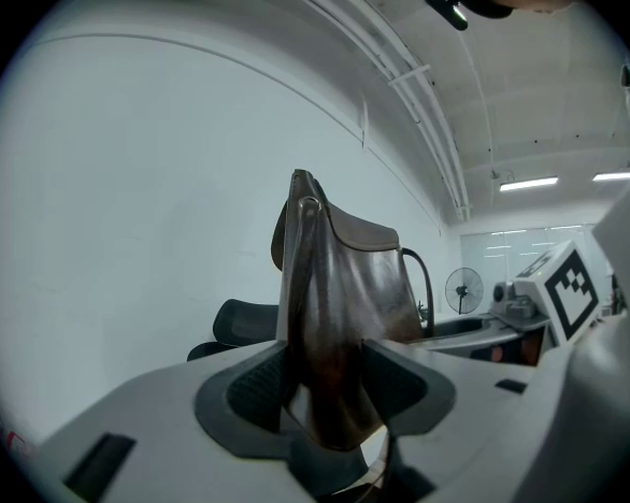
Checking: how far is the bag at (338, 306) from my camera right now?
9.9 centimetres
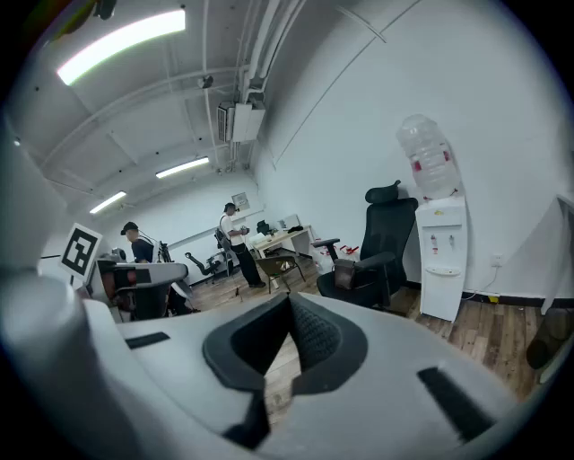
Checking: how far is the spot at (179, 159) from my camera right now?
256.9 centimetres
